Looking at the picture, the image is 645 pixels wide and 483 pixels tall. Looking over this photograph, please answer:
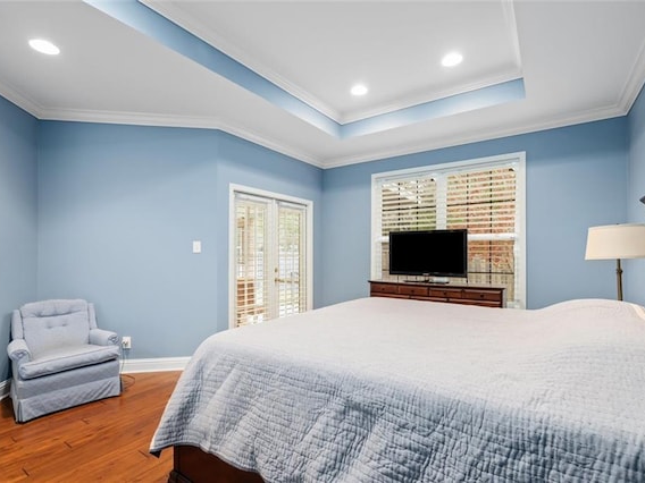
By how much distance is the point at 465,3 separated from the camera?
2206 mm

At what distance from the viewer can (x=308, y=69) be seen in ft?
9.78

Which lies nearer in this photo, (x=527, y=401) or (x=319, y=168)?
(x=527, y=401)

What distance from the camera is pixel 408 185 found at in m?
4.43

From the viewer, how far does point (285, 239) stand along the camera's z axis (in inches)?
176

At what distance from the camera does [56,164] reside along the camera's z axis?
10.5ft

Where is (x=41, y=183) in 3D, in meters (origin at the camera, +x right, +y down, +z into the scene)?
(-2.70, -0.56, 3.17)

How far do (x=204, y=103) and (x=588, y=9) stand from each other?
9.48ft

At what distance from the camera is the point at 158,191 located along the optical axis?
11.2ft

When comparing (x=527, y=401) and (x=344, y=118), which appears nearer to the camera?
(x=527, y=401)

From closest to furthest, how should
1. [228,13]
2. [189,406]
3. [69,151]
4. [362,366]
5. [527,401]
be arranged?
[527,401]
[362,366]
[189,406]
[228,13]
[69,151]

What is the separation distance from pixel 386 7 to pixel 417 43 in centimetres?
49

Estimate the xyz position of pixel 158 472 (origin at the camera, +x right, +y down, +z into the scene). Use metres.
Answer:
(-0.88, 1.24, 1.78)

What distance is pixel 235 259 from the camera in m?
3.74

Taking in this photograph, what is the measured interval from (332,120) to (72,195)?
2.82 m

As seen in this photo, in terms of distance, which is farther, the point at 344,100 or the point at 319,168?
the point at 319,168

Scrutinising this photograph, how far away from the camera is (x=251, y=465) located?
1253 mm

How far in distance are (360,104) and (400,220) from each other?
5.17 feet

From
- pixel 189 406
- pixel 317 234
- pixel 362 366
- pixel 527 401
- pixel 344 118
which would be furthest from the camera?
pixel 317 234

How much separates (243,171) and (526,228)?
125 inches

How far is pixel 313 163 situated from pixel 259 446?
163 inches

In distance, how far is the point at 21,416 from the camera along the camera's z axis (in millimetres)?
2269

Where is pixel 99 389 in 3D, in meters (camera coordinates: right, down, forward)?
(-1.77, 1.17, 2.62)
